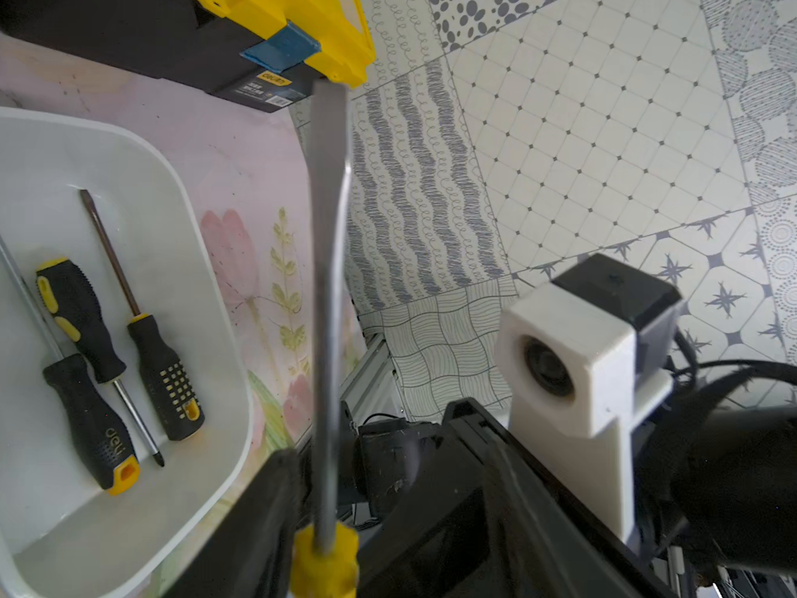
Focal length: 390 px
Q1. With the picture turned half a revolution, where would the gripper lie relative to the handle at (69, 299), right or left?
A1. left

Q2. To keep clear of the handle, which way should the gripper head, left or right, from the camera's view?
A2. right

